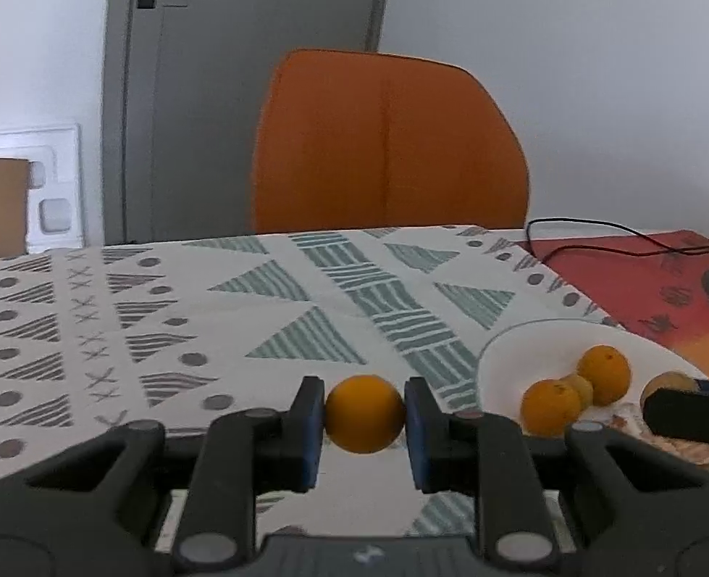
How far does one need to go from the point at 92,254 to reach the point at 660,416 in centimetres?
44.0

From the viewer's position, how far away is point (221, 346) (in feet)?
1.169

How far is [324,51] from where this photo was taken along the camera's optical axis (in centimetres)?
74.6

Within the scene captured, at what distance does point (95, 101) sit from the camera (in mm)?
1392

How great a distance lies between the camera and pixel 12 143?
4.299ft

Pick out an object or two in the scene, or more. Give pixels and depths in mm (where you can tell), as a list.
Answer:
- orange chair [387, 148]: 825 mm
- black cable [633, 254]
- white plate [525, 341]: 362 mm

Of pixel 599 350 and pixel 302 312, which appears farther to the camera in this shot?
pixel 302 312

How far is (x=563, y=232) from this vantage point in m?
0.696

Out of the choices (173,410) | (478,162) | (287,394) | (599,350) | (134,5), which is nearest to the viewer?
(173,410)

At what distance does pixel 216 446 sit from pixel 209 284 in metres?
0.348

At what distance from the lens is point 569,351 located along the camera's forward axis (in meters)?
0.371

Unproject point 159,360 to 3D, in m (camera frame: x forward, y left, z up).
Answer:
(0.330, 0.125, -0.047)

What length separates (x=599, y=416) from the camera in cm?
34.0

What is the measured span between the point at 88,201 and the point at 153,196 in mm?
212

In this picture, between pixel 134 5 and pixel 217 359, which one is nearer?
pixel 217 359

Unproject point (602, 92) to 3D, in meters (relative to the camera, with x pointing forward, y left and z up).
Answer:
(0.957, -0.503, 0.393)

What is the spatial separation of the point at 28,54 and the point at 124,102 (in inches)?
13.44

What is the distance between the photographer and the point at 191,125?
61.38 inches
